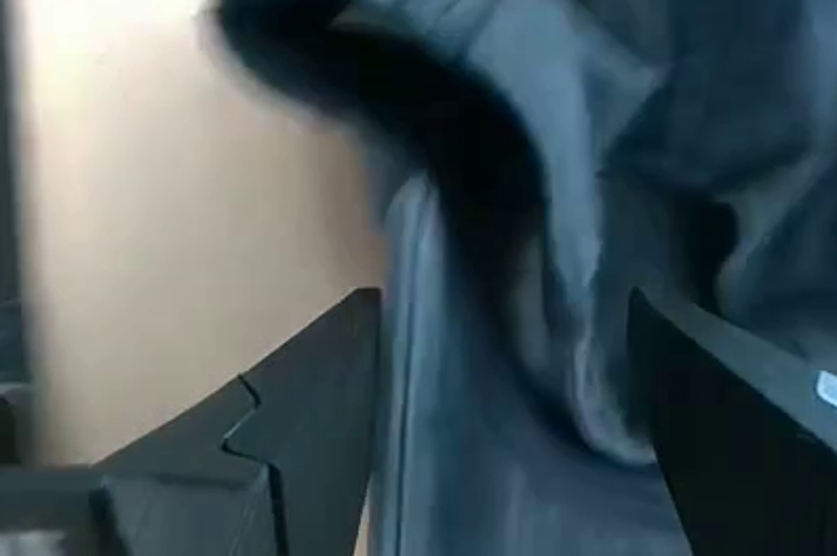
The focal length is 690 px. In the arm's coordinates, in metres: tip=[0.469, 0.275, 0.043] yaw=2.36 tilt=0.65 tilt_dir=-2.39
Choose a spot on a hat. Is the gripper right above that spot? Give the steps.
Hat: pixel (492, 316)
Where the gripper would land: (509, 341)
Gap right in the image ≈ -0.004 m
Gap up in the image ≈ 0.004 m
Image right, in the arm's axes = (cos(yaw), sin(yaw)) = (cos(2.36), sin(2.36)) = (-0.710, 0.704)
Image up, in the arm's axes = (-sin(yaw), cos(yaw)) = (-0.704, -0.710)
Move = gap right × image right + gap up × image up = -0.004 × (-0.710, 0.704) + 0.004 × (-0.704, -0.710) = (0.000, -0.006) m
Target = tip + move = (0.469, 0.275) + (0.000, -0.006) = (0.469, 0.269) m
Distance to move = √(0.000² + (-0.006)²) = 0.006 m
Lined up (within 0.02 m)? 0.006 < 0.02, so yes
